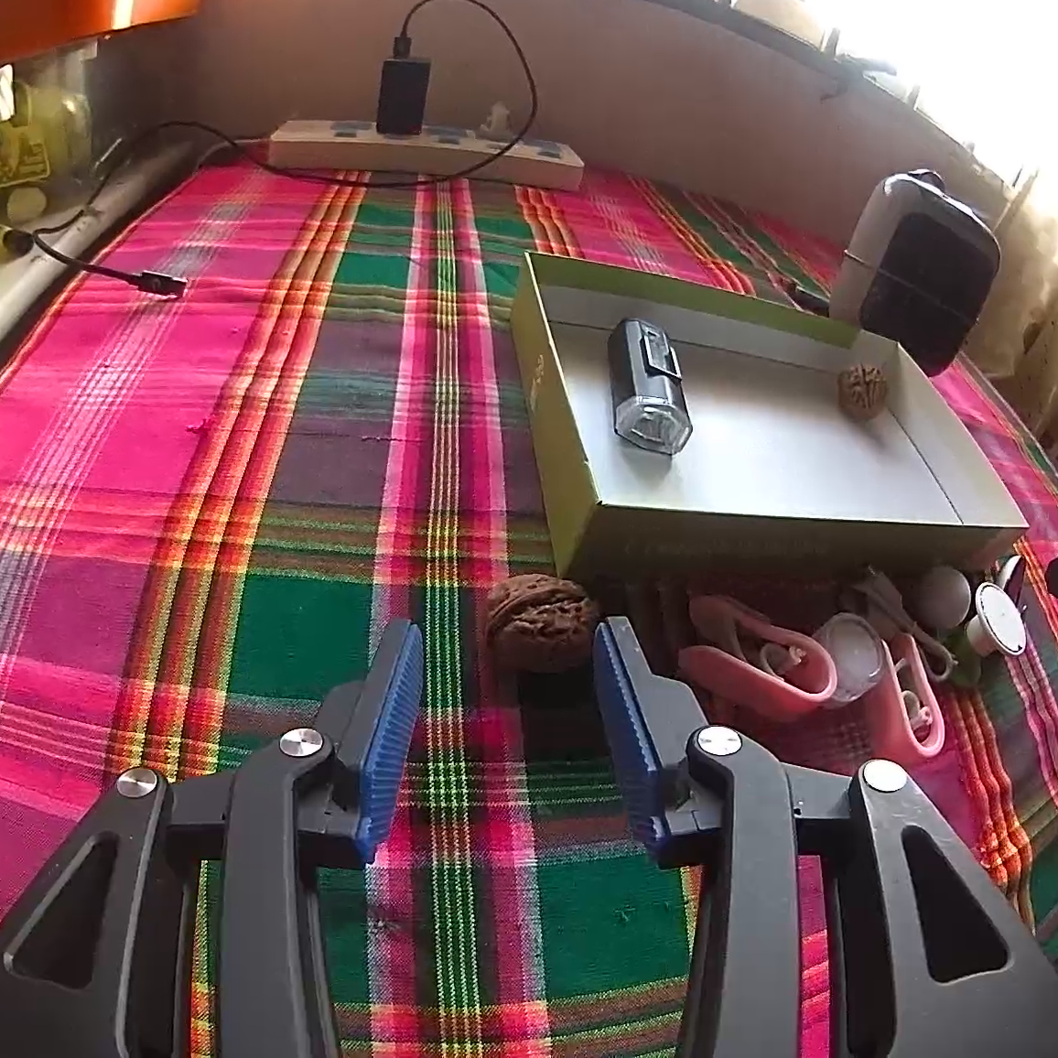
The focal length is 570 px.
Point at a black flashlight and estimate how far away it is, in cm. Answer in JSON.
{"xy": [645, 397], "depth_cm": 19.8}
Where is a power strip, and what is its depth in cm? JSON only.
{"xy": [425, 146], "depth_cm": 37.6}
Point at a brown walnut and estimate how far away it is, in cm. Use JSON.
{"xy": [541, 625], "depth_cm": 13.2}
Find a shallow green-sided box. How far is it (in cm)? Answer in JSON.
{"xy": [690, 544], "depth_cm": 15.5}
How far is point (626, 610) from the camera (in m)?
0.164
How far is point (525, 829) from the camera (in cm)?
11.7
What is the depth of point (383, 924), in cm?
9.6
